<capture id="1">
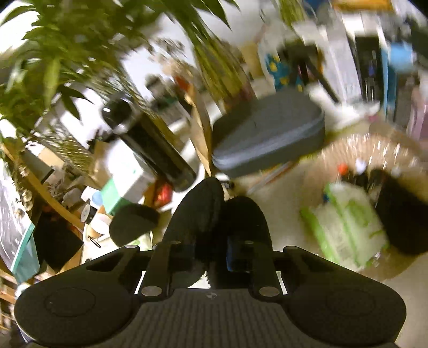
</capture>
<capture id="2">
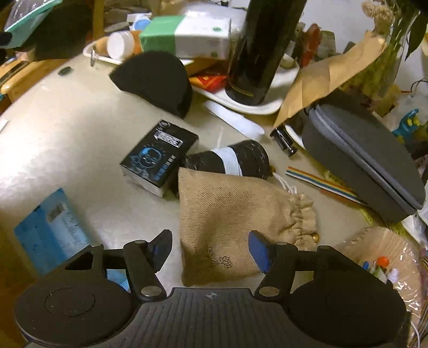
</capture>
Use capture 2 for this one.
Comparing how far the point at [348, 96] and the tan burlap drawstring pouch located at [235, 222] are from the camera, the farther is the point at [348, 96].
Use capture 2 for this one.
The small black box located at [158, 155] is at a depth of 18.4 centimeters.
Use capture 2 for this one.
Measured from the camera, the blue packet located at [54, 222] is 14.8 centimeters away.
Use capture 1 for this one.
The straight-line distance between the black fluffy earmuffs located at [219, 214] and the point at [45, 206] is 86.7 centimeters.
